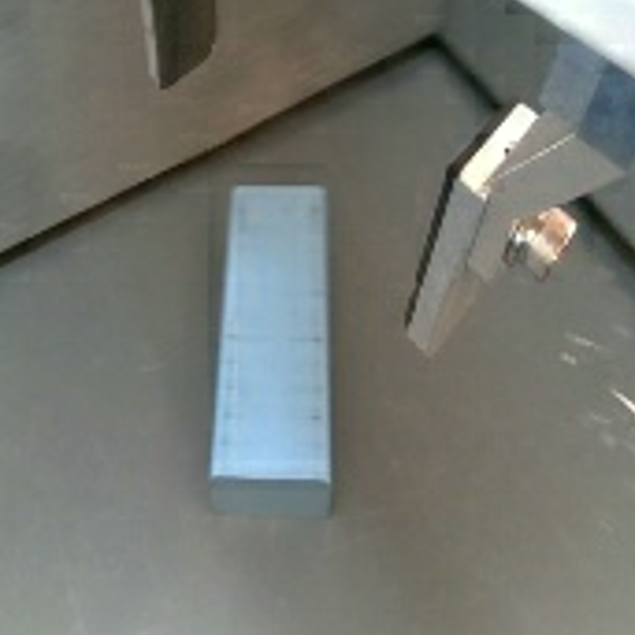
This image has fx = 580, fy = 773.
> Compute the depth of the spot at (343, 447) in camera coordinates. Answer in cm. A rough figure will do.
23 centimetres
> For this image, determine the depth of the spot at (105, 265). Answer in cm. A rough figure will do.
26 centimetres
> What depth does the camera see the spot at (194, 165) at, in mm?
289 millimetres
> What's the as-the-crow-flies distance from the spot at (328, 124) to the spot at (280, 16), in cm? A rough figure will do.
5 centimetres
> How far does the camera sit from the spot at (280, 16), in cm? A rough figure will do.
29 centimetres
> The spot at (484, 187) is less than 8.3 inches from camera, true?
yes
